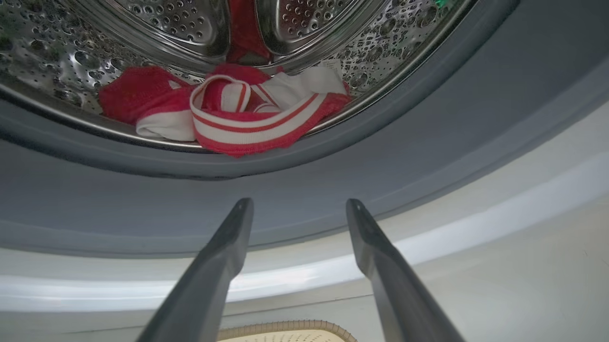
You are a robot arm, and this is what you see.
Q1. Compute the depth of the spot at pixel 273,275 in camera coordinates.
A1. Roughly 18.5 centimetres.

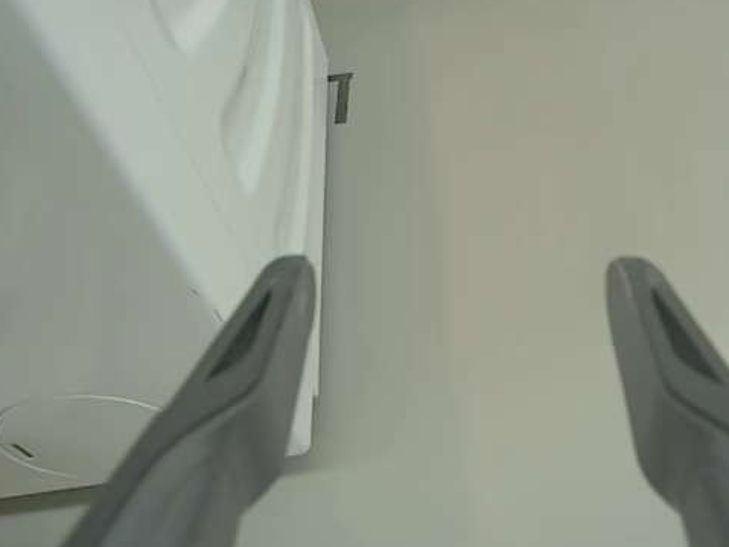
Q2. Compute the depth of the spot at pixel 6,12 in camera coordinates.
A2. Roughly 24.4 centimetres.

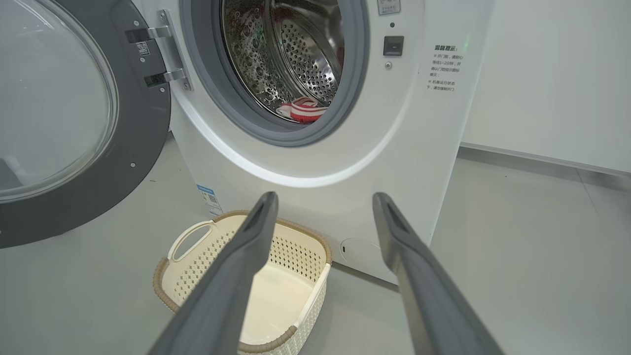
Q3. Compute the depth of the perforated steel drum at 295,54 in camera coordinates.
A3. Roughly 72.4 centimetres.

